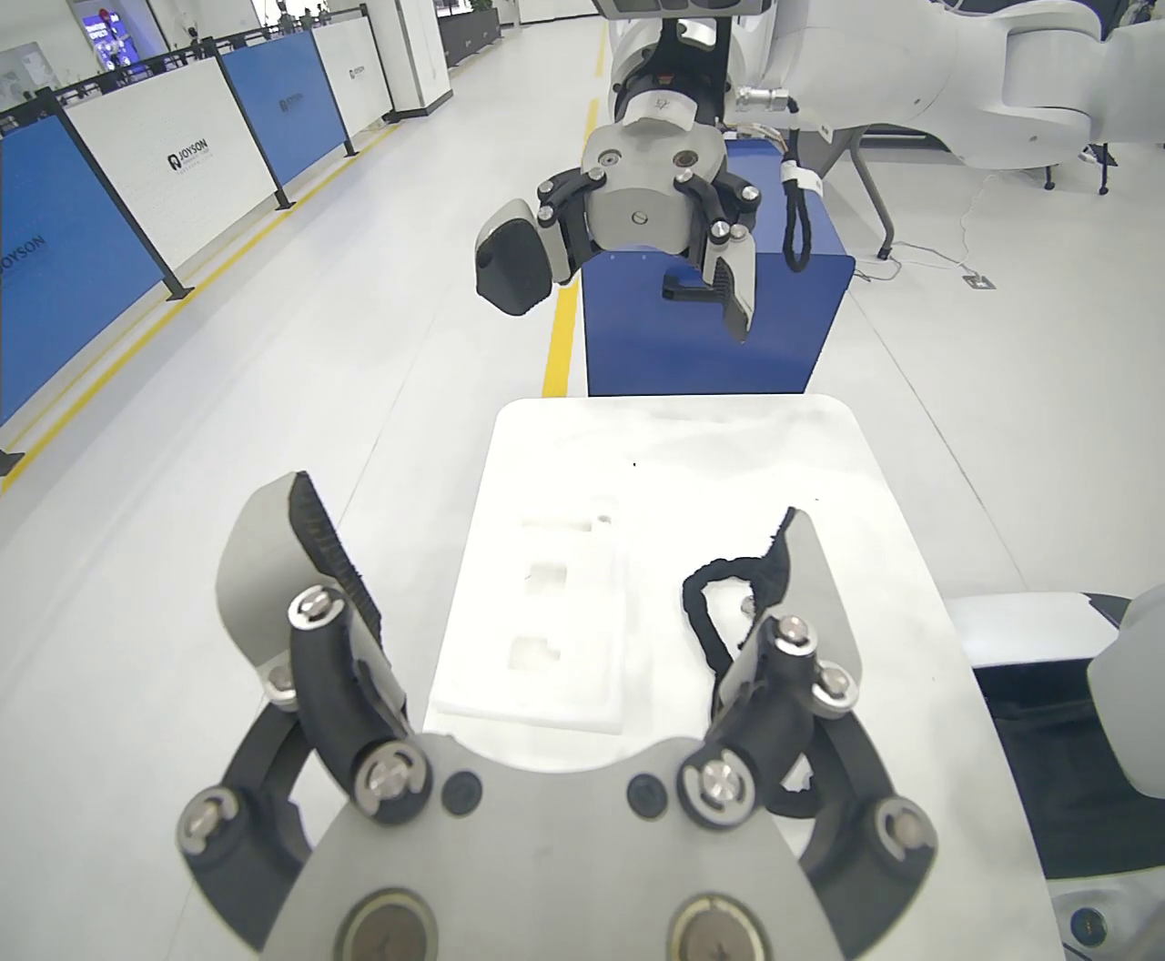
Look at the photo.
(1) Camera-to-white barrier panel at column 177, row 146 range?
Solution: Roughly 266.9cm from the viewpoint.
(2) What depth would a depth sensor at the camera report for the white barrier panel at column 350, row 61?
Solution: Around 406.0cm.
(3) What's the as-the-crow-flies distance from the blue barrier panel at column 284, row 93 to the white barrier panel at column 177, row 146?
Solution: Approximately 130.1cm.
